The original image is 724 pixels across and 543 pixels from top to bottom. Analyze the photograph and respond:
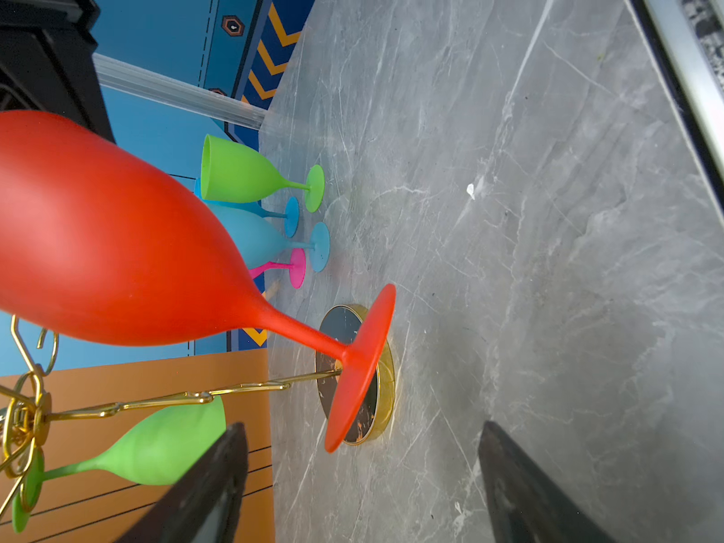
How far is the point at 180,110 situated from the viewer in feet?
2.530

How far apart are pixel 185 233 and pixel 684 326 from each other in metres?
0.237

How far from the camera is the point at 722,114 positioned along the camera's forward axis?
5.65 inches

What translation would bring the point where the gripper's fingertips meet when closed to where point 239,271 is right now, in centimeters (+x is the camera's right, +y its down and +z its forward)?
(-5.5, -4.9, 4.3)

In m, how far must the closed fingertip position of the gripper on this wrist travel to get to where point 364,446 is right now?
0.316

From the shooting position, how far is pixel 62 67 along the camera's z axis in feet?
0.483

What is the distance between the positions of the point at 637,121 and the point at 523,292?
11.1 cm

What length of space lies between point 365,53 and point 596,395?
0.421 meters

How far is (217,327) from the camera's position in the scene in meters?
0.136

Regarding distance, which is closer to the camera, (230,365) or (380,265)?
(380,265)

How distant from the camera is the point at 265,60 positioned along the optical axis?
715mm

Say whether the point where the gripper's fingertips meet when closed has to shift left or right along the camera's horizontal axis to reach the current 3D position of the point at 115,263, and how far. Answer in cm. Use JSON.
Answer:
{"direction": "left", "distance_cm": 8.8}

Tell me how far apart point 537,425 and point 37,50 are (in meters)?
0.336

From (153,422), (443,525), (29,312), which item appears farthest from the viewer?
(153,422)

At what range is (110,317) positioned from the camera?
0.375 feet

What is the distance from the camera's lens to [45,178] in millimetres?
103

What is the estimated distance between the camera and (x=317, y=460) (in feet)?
1.546

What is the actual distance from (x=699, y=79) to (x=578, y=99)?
2.09 inches

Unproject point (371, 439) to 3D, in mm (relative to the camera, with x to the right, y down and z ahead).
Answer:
(11, 176, 346)

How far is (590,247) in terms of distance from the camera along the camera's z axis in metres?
0.185

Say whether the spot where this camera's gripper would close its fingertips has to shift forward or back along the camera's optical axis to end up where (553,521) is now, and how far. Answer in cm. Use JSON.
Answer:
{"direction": "back", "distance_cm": 3.3}

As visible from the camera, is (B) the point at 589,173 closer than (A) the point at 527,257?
Yes

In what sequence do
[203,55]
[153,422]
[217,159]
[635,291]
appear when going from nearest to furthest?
1. [635,291]
2. [153,422]
3. [217,159]
4. [203,55]

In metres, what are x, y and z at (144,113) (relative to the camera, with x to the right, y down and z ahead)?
(-0.516, -0.351, 0.722)

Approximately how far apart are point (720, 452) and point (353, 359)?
0.175m

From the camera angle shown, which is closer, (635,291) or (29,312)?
(29,312)

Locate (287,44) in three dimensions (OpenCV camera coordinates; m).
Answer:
(-0.169, -0.482, 0.686)
